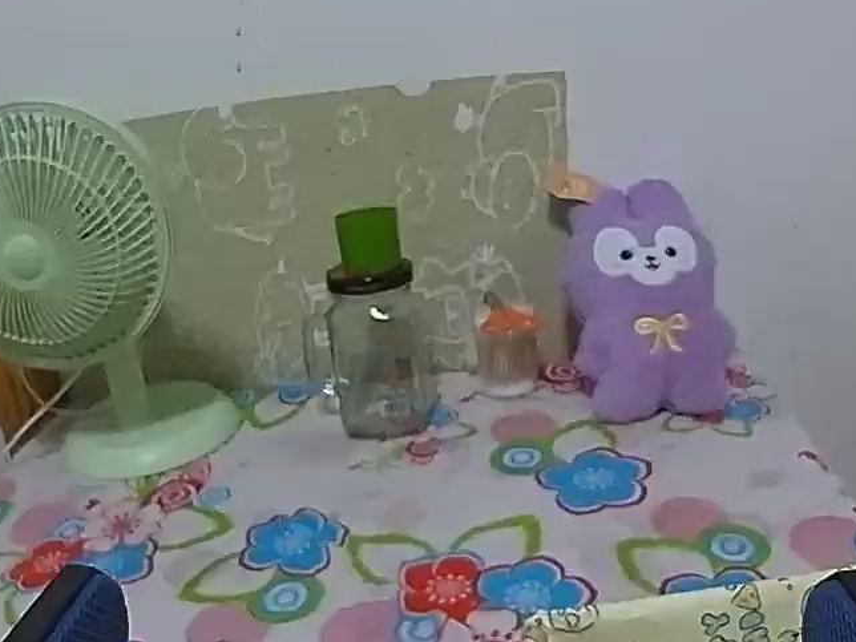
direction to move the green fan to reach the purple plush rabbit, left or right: right
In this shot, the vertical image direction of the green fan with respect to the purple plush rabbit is up.
